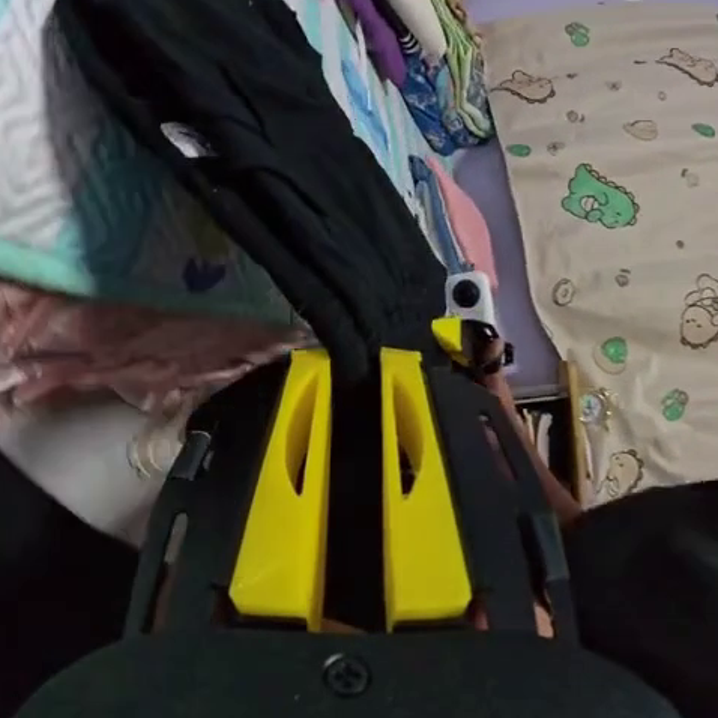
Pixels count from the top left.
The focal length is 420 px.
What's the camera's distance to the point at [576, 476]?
About 3.7 feet
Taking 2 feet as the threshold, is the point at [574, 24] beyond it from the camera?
Yes
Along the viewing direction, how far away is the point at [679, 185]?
About 4.1 feet
